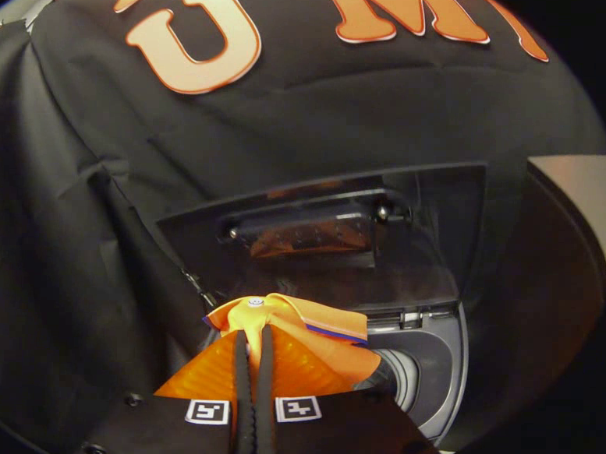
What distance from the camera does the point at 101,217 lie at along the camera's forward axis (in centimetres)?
52.4

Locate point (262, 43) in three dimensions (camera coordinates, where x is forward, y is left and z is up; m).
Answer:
(0.372, 0.056, 0.427)

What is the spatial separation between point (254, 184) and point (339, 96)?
0.323 meters

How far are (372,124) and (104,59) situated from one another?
29.39 inches

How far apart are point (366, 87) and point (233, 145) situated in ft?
1.115

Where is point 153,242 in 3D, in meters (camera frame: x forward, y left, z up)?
(0.675, 0.457, -0.059)

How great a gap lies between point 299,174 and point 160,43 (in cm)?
52.0

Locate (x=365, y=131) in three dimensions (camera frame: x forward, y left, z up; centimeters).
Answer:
(48.6, -14.0, 22.6)

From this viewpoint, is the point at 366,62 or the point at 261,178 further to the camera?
the point at 261,178

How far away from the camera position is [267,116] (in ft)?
1.611

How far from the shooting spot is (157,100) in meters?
0.473

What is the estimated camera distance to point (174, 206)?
669 mm

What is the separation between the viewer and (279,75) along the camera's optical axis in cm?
42.2

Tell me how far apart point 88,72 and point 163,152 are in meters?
0.431

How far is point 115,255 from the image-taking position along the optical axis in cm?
55.7

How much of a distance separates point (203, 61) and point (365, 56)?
0.347 meters

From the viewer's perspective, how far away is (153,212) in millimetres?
649

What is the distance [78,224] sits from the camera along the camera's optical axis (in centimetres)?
45.8

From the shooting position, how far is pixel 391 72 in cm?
38.6

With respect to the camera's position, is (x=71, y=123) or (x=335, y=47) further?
(x=71, y=123)

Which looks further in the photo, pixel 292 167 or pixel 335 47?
pixel 292 167
